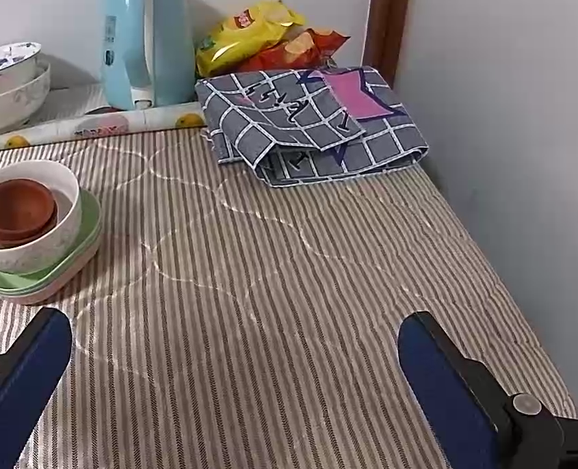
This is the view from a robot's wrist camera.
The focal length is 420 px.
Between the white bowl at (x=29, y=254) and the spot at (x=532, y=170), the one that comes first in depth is the white bowl at (x=29, y=254).
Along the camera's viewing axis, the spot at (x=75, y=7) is 55.1 centimeters out.
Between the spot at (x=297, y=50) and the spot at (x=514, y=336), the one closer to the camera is the spot at (x=514, y=336).
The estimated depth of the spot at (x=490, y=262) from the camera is 60.0 centimeters.
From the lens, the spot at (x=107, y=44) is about 50.6 centimeters away.
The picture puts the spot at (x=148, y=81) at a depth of 51.2 centimeters.
